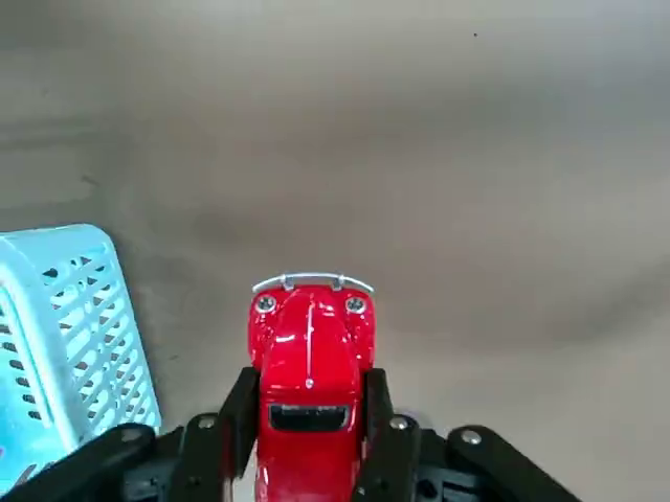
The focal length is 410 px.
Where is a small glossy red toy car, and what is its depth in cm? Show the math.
Pixel: (310, 319)
Opposite edges: (260, 387), (361, 387)
Apparent size = 361 - 260 = 101 px
Actual size ~ 3.3 cm
Distance from the camera = focal length * actual size / apparent size = 410 * 3.3 / 101 = 13.4 cm
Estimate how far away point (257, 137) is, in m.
0.391
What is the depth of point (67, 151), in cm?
38.7
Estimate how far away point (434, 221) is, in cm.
41.9
